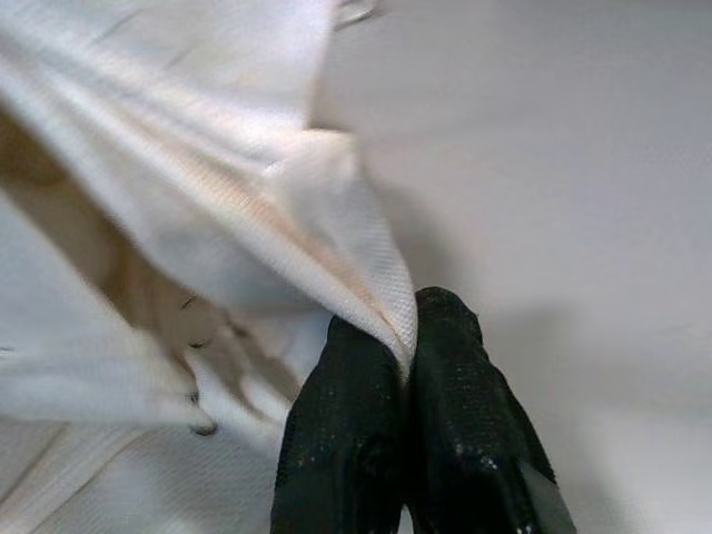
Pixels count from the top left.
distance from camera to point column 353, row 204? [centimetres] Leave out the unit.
7.7
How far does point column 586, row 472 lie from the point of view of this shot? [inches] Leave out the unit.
5.1
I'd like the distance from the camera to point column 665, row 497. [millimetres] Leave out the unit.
122
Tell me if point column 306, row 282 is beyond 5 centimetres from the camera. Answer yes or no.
yes
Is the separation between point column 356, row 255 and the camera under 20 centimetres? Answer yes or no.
yes
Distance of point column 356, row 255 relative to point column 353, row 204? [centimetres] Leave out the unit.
0.9
